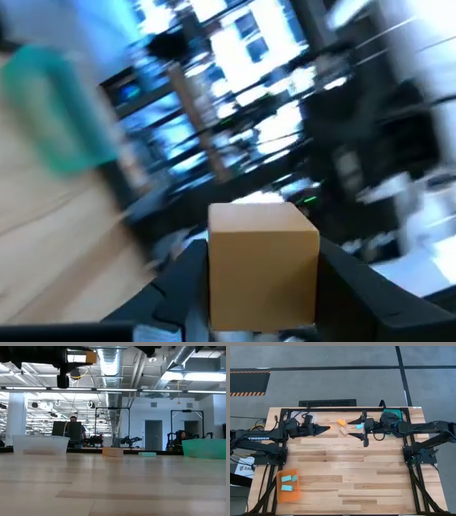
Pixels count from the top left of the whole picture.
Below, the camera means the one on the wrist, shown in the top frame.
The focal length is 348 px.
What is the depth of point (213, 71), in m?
3.592
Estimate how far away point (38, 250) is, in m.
0.420
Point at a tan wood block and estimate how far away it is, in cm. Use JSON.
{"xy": [263, 262], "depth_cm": 9.5}
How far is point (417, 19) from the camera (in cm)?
326.1
